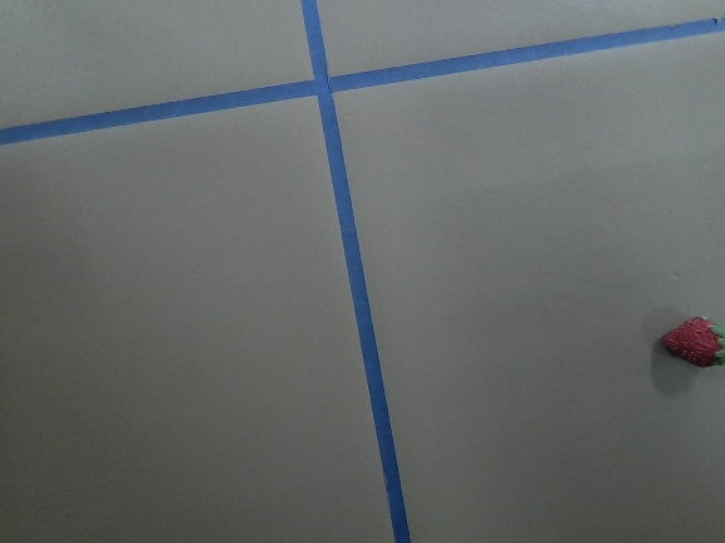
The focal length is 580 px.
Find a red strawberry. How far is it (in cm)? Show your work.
Pixel: (697, 341)
Edges: (688, 361), (708, 319)
Apparent size = √((708 − 688)² + (361 − 319)²) = 47 px
Physical size ≈ 2.9 cm
Depth = focal length × physical size / apparent size = 580 × 2.9 / 47 = 35.8 cm
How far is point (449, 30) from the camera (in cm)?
37.8
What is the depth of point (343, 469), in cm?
36.7
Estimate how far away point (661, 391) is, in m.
0.380
